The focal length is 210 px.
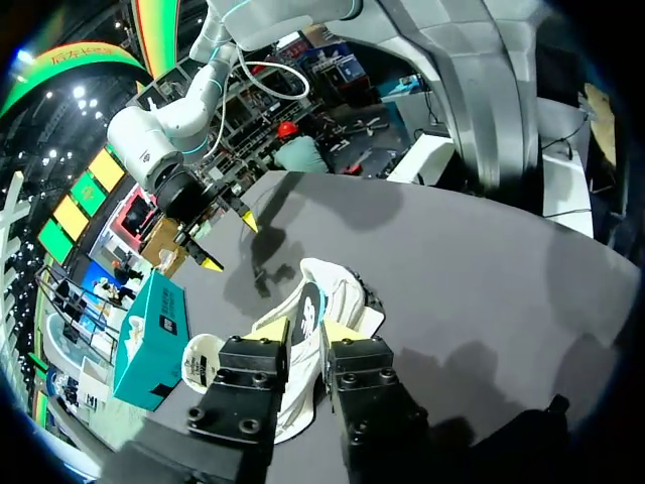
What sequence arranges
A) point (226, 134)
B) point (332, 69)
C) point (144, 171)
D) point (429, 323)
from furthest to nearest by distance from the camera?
point (332, 69)
point (226, 134)
point (144, 171)
point (429, 323)

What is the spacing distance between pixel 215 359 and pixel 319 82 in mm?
5132

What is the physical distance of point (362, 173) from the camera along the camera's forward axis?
1969 millimetres

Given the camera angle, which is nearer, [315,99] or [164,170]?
[164,170]

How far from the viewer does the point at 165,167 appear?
26.6cm

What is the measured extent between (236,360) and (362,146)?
2.64 m

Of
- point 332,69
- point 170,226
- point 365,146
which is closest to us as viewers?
point 365,146

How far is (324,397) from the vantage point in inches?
8.83

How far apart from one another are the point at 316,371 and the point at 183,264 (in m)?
0.90

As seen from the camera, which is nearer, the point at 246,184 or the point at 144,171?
the point at 144,171

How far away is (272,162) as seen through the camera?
2.39 m

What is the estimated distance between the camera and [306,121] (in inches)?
103.24

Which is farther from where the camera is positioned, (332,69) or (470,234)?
(332,69)

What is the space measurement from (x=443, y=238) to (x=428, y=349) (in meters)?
0.16

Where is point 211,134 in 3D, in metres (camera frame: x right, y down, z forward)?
(-1.110, -1.138, 1.878)

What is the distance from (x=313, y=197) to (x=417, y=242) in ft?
1.08

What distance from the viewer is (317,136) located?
279.7cm

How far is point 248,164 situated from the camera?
2.25 metres

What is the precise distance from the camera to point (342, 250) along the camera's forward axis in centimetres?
38.2

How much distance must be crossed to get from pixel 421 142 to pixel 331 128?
2.26 m

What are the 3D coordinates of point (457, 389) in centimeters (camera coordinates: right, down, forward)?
(15.2, 15.9, 14.8)

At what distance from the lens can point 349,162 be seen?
225.6cm

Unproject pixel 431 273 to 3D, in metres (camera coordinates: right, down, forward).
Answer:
(0.159, 0.044, 0.258)
